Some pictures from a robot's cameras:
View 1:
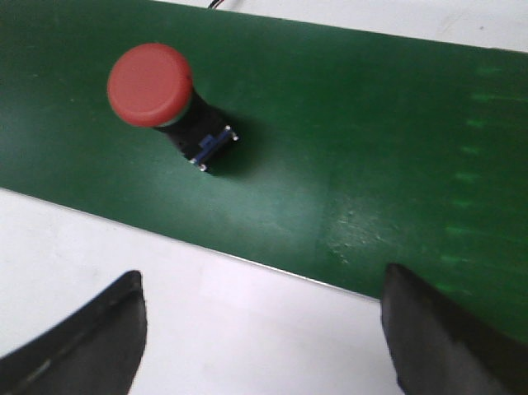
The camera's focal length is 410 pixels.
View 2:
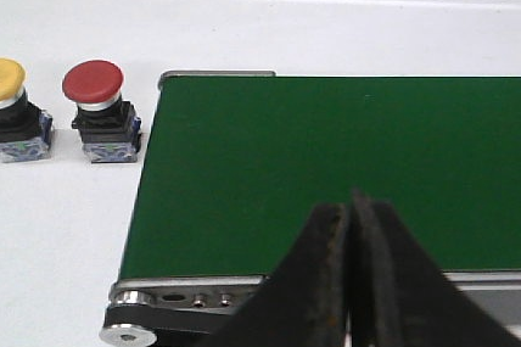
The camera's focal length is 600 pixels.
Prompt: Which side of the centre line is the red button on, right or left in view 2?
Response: Left

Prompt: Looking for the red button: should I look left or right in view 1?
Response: Left

